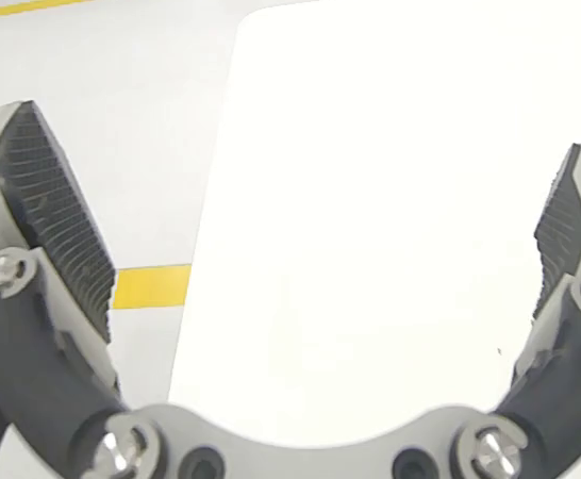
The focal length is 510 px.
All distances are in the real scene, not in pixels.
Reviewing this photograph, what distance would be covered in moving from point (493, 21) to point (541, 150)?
15.9 cm

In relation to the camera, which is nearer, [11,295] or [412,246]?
[11,295]

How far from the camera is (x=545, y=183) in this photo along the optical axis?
0.33 meters

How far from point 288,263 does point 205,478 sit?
10.73 inches

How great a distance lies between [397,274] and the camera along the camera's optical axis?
322 millimetres

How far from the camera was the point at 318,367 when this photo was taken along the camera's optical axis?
0.31 m

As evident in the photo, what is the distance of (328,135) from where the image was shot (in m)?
0.39

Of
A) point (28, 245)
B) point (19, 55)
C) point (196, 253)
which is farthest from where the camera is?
point (19, 55)

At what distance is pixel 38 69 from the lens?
1.80 metres

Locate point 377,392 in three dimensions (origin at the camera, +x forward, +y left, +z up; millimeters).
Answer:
(292, -47, -80)

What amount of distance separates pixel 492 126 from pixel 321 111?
0.441 feet

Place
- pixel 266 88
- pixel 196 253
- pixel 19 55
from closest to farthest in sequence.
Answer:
pixel 196 253, pixel 266 88, pixel 19 55

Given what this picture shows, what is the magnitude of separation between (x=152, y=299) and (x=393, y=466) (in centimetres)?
114.8

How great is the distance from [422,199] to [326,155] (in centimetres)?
8.1

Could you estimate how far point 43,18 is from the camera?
2.02 meters

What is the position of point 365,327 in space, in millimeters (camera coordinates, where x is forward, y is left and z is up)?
(311, -44, -50)

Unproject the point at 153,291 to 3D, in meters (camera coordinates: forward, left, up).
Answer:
(1.179, 0.298, -0.109)

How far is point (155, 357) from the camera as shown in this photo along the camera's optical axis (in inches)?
43.45

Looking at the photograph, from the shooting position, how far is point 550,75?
37.8 cm

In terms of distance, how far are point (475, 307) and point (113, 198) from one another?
4.014 feet

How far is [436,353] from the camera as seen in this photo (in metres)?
0.29

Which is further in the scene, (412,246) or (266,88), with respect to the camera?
(266,88)

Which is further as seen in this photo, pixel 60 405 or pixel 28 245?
pixel 28 245
